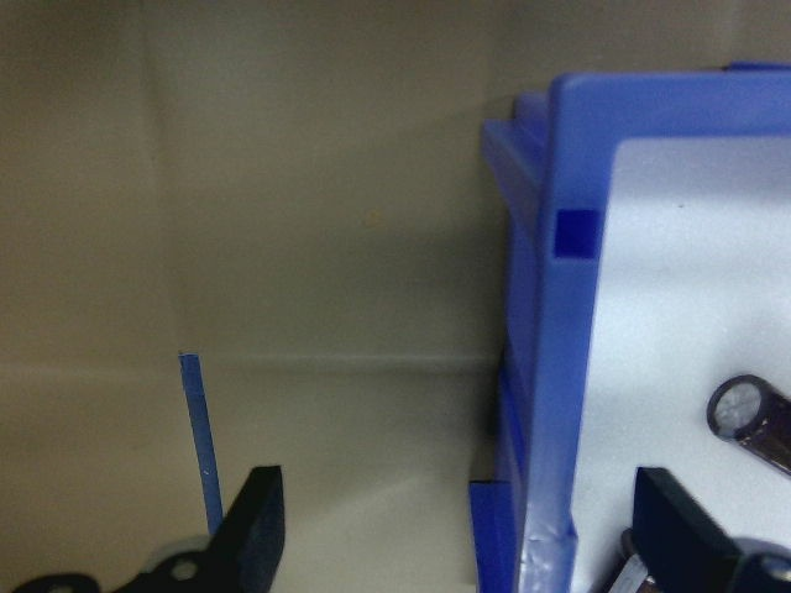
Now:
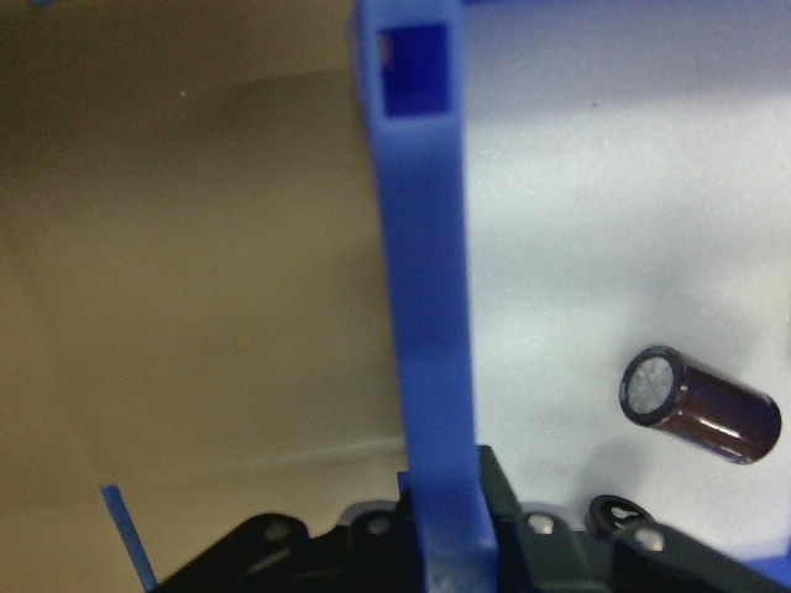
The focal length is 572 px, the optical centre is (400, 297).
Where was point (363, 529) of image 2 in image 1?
on the gripper
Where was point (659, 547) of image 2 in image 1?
on the gripper
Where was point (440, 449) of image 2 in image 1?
moved
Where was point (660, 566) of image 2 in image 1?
on the gripper
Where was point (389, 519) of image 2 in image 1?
on the gripper
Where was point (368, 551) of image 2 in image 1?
on the gripper
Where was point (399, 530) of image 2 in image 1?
on the gripper
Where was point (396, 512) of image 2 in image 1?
on the gripper
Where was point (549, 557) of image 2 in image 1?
on the gripper
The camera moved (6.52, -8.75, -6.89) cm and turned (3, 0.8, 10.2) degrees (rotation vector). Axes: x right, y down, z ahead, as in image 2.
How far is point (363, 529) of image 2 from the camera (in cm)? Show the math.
Match in image 1: it moves with the camera, so can't triangulate
Estimated depth ≈ 11.1 cm
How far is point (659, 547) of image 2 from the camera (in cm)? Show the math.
Match in image 1: it moves with the camera, so can't triangulate
Estimated depth ≈ 10.2 cm
